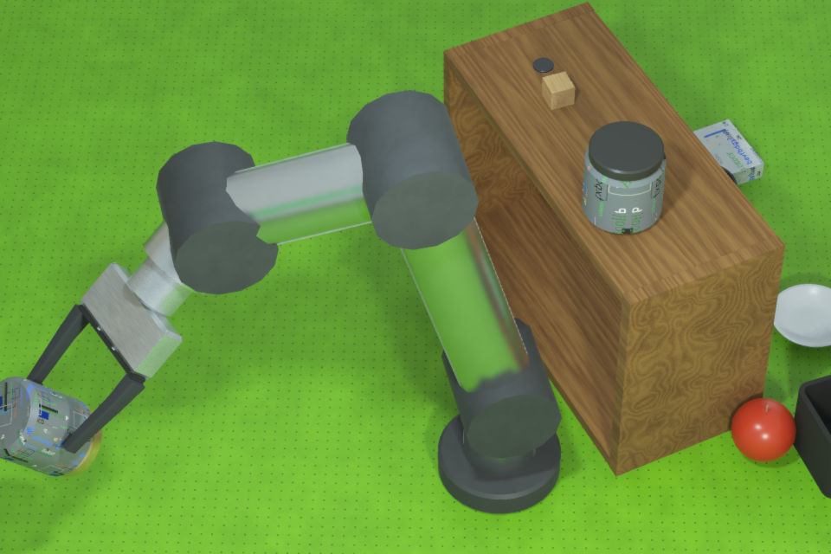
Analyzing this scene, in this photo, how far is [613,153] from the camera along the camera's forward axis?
256.5 centimetres

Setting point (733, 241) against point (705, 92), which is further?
point (705, 92)

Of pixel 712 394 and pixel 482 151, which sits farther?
pixel 482 151

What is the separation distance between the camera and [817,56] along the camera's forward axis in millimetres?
3247

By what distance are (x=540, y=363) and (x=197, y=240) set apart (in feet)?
1.482

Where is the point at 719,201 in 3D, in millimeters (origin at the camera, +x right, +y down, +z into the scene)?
(336, -84, 2650)

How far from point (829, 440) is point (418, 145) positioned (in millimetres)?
660

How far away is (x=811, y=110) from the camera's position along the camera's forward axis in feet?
10.421

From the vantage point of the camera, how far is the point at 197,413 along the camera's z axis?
2.841 m

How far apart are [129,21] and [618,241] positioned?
98.3 centimetres

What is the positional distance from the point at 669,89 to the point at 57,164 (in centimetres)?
81.7

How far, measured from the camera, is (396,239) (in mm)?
2371

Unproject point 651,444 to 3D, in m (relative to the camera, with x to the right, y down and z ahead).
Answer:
(0.271, 0.193, 2.758)

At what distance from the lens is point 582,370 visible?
2858 mm

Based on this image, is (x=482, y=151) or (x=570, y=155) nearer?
(x=570, y=155)

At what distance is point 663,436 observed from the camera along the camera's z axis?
2.758 metres

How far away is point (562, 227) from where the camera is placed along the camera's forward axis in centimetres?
301.6
